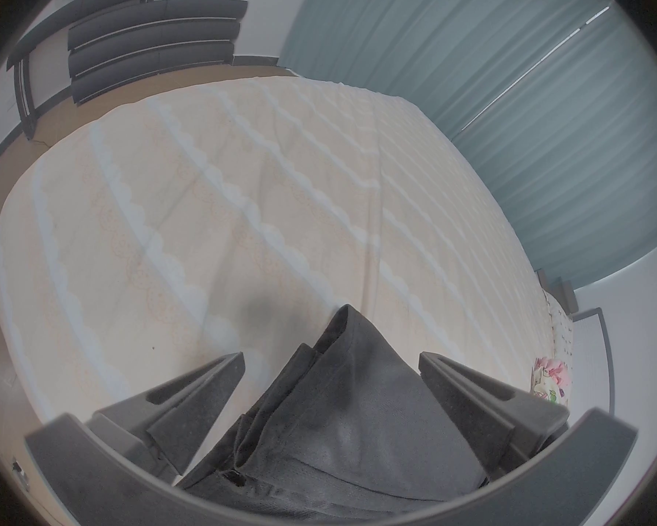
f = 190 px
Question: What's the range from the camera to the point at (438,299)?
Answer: About 21.9 cm.

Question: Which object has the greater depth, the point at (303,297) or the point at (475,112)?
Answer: The point at (475,112).

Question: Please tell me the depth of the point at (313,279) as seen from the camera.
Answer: About 15.3 cm.

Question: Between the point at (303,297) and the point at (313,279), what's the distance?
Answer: About 1.8 cm.

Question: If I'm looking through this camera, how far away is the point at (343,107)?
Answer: About 32.3 cm.

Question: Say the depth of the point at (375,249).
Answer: About 19.6 cm.

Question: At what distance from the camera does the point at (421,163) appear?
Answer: About 38.2 cm.

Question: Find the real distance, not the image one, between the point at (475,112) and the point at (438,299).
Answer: About 141.9 cm.

